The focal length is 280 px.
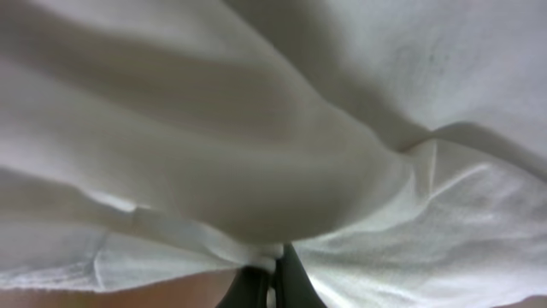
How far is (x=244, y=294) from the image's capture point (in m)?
0.060

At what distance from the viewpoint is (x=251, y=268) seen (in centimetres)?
7.2

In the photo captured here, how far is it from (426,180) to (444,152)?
0.44 inches

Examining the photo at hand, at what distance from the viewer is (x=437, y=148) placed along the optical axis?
0.316 ft

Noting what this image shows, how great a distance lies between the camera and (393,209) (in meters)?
0.103

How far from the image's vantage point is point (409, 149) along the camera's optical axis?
9.8cm

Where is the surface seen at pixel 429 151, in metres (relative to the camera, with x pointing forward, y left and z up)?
(0.097, -0.054, 0.001)

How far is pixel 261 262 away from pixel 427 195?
6.6 centimetres

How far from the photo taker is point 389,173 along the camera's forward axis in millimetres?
98

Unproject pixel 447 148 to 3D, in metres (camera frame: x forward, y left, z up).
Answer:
(0.097, -0.061, 0.002)

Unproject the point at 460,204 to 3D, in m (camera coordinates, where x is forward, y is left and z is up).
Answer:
(0.103, -0.069, -0.019)

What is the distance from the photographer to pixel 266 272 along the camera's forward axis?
0.071m

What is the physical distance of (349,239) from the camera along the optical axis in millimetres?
110

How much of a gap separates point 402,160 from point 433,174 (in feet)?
0.039

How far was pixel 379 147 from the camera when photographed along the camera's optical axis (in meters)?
0.097
